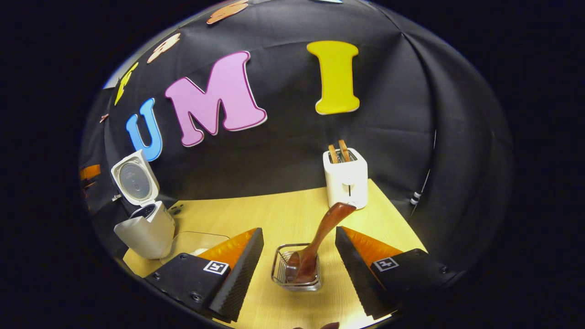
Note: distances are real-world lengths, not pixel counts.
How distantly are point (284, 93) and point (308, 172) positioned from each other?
0.334 meters

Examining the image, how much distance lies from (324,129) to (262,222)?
40.6 centimetres

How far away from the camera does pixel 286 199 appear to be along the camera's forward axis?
0.563 meters

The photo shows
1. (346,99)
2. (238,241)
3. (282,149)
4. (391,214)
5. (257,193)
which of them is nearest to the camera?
(238,241)

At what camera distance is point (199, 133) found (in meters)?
0.425

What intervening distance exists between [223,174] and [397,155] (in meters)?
0.695

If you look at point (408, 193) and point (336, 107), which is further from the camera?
point (408, 193)

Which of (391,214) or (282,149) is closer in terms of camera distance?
(391,214)

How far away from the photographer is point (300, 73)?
1.130 feet

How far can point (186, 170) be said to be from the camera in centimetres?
53.0

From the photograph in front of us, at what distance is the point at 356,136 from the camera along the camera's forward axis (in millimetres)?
471

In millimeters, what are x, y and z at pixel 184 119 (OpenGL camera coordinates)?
(-389, 198, -386)

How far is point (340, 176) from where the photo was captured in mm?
359

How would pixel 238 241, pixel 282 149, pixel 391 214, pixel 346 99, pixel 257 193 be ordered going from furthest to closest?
pixel 257 193 > pixel 282 149 > pixel 346 99 > pixel 391 214 > pixel 238 241

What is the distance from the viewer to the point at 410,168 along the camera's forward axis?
1.469 ft

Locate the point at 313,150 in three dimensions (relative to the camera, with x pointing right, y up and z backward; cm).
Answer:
(7.0, 7.2, -50.4)

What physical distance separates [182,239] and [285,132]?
60.7 cm

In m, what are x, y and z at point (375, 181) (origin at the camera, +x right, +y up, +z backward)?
(0.339, -0.061, -0.532)

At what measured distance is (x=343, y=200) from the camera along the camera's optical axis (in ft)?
1.254

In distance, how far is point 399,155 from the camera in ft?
1.458

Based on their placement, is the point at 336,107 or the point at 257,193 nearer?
the point at 336,107

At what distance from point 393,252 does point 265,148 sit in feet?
1.560

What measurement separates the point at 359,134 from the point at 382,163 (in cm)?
16.3
